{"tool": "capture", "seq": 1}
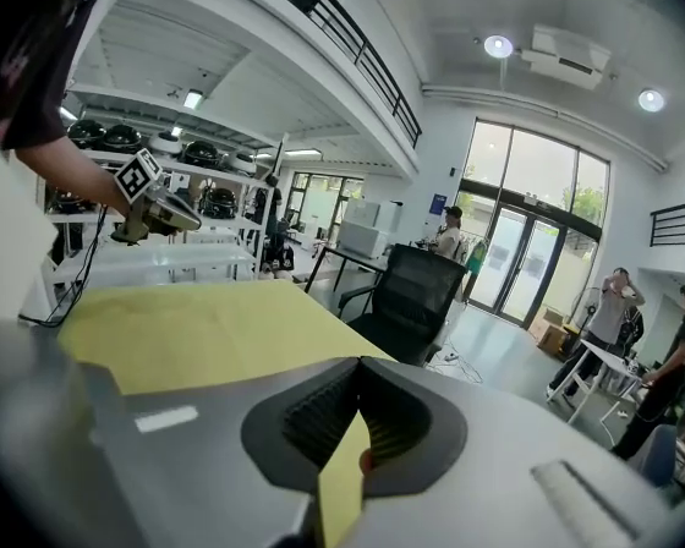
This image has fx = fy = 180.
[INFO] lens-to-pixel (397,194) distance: 4.2 m.
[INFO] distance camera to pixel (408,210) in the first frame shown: 4.1 m.
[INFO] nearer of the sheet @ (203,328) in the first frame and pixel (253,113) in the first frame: The sheet @ (203,328) in the first frame.
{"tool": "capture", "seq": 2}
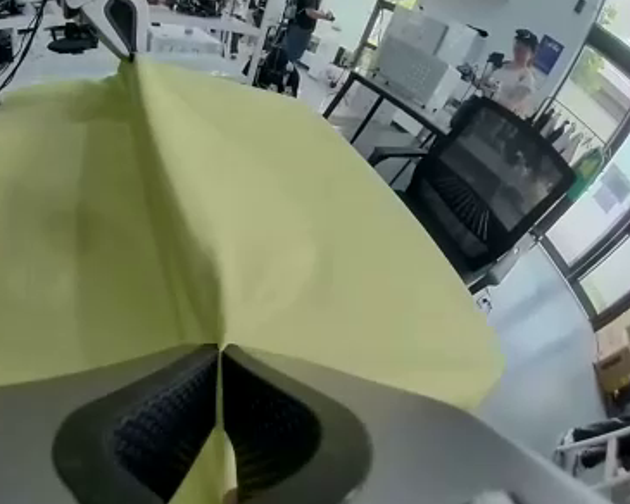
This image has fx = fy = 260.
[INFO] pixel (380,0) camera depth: 3.7 m.
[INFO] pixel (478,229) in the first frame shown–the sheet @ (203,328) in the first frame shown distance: 4.6 m.
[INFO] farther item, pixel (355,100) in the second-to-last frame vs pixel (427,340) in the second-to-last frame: Pixel (355,100) in the second-to-last frame.
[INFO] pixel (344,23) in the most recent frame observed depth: 4.3 m.
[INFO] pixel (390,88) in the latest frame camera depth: 1.4 m.
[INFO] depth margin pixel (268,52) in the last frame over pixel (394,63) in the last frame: 0.4 m.
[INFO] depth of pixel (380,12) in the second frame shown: 3.9 m.
